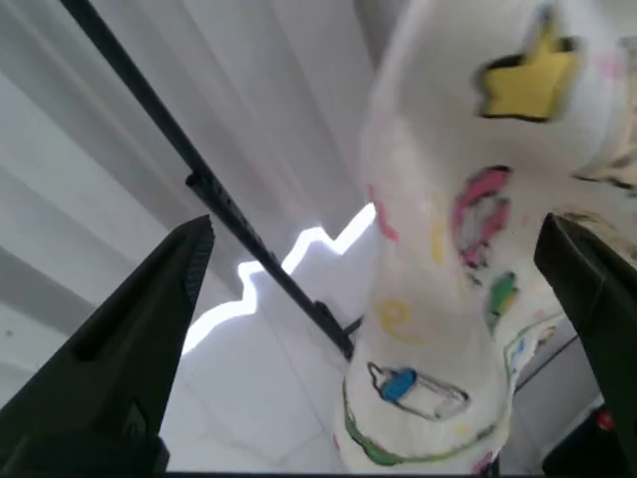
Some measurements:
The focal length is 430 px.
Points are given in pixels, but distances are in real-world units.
- distance between the point at [301, 438] and the point at [259, 357]: 0.242 meters
- distance between the point at [63, 262] and the point at [327, 283]: 0.648 meters
- distance between the point at [167, 73] and the point at [285, 453]: 0.879 meters
- less depth (the point at [167, 73] vs the point at [301, 438]): the point at [167, 73]
- the point at [239, 328] depth from viewpoint: 1.224 meters
